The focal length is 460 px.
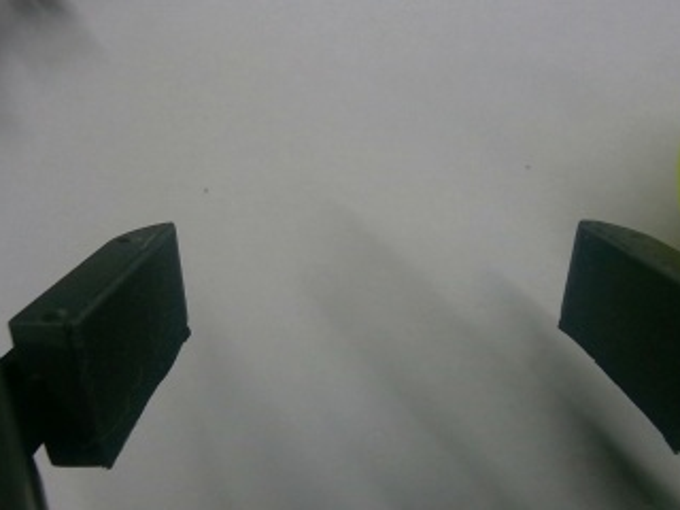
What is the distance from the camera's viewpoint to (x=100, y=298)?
0.226 feet

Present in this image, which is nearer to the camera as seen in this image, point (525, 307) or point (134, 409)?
point (134, 409)

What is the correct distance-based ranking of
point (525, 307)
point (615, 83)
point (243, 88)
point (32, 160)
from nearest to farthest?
point (525, 307)
point (615, 83)
point (243, 88)
point (32, 160)

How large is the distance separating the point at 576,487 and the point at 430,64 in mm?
139

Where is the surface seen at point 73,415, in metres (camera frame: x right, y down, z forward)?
(-0.039, 0.023, 0.066)

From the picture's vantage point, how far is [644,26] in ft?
0.484

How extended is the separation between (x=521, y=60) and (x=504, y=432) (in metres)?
0.120

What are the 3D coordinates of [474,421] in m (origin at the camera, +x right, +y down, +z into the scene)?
(0.033, 0.040, 0.111)

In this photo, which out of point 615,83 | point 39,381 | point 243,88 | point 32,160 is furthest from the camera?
point 32,160

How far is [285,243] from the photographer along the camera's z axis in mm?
151

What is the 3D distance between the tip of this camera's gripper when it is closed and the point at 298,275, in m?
0.039

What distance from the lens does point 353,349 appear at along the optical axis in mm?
128

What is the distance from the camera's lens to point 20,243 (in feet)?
0.638

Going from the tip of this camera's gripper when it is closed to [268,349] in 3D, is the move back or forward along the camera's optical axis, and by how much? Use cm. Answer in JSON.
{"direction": "forward", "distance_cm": 2.4}

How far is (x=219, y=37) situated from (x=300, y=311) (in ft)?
0.480

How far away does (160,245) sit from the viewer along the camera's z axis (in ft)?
0.283

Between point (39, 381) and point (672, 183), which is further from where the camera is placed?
point (672, 183)

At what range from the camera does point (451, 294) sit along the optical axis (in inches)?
5.02

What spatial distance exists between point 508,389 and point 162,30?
0.230 m

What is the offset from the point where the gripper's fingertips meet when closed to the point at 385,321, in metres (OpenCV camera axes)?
(0.004, 0.010, 0.017)

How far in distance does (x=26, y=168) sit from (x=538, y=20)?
0.229 meters

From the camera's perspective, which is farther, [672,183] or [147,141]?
[147,141]

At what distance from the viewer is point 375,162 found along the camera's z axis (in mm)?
155

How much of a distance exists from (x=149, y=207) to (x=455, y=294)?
12.1cm

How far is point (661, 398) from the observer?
0.236 ft

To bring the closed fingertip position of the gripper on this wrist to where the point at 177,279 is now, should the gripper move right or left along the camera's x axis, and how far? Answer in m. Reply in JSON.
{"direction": "left", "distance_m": 0.042}

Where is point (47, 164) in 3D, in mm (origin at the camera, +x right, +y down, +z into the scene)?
(-136, -42, 213)
